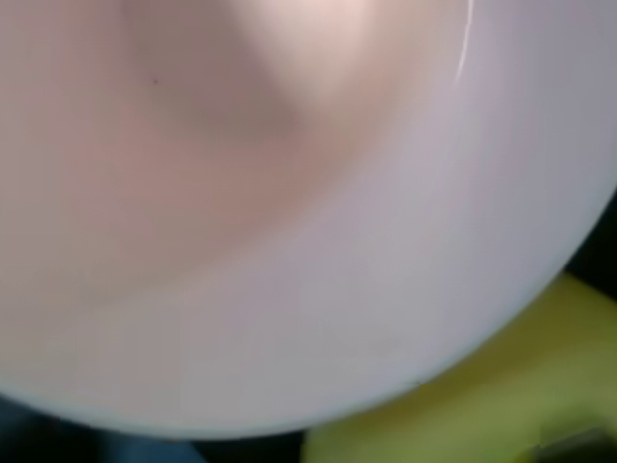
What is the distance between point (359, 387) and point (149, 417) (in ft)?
0.065

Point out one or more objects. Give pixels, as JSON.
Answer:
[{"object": "pale cup", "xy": [186, 149]}]

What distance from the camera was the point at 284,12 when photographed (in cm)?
12.0

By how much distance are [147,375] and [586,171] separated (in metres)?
0.047

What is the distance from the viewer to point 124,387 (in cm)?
5.6

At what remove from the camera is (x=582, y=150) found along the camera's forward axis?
0.061m

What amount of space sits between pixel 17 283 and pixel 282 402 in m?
0.028

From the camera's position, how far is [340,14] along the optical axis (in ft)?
0.394

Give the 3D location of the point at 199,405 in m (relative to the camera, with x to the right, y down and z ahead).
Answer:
(-0.010, 0.016, 0.057)

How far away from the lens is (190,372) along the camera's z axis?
0.195ft

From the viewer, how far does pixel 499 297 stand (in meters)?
0.061

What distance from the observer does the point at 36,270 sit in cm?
6.1

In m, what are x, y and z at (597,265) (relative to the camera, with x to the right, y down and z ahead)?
(0.072, 0.009, 0.154)

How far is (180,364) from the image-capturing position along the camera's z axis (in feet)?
0.197
